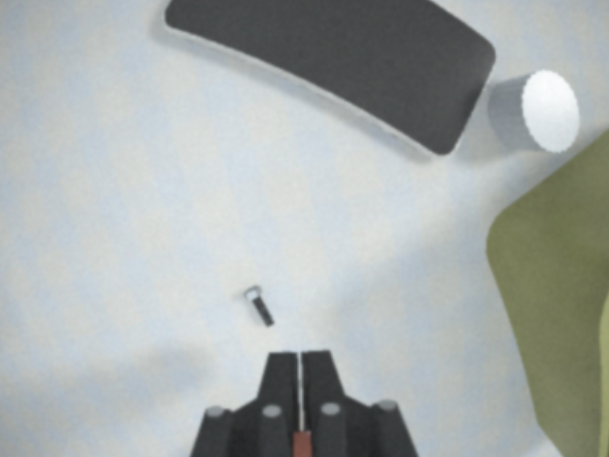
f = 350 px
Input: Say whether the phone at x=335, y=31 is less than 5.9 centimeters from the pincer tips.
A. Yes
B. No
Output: B
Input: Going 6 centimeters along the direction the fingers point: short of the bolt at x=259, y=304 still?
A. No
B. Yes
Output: A
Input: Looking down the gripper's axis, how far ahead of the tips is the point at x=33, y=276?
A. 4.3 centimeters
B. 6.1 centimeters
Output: A
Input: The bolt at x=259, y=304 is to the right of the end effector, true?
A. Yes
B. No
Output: B
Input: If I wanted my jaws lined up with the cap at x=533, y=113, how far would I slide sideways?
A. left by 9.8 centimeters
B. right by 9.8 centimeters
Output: B
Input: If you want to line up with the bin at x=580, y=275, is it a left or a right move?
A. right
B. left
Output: A
